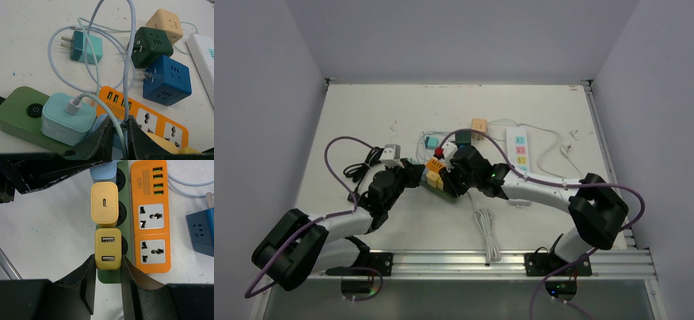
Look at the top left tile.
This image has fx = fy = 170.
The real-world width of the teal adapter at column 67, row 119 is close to 5 centimetres.
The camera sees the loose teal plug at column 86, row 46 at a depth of 25 centimetres.
